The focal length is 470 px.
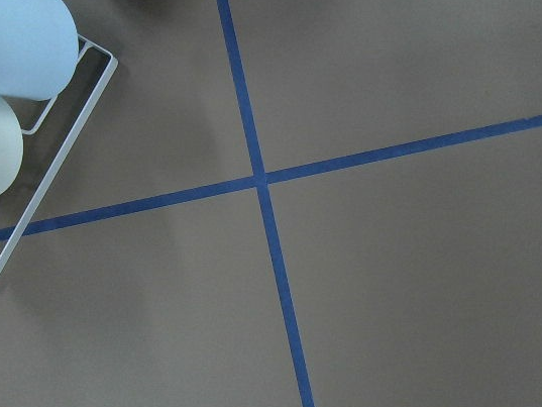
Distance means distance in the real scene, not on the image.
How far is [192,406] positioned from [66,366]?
113mm

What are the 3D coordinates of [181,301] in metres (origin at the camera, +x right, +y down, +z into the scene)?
(-0.077, 0.084, 0.400)

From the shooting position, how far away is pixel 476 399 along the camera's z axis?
0.40 meters

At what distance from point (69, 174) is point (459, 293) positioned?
1.150 ft

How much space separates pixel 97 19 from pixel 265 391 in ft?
1.15

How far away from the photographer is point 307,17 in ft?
1.35

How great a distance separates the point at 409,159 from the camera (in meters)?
0.41

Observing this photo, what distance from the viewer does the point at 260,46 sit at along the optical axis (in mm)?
409

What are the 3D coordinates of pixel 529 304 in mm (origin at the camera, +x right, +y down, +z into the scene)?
(221, 87, 402)

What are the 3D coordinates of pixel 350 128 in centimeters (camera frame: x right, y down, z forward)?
(6.9, -6.4, 40.7)

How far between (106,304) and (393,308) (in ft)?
0.81

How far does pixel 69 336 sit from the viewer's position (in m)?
0.40

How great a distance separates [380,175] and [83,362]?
301 millimetres

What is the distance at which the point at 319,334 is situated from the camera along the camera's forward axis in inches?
15.75

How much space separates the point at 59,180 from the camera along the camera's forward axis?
40.3 centimetres

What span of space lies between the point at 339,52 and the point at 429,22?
3.22 inches

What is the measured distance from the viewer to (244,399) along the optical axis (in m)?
0.40

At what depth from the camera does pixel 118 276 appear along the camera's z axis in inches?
15.76
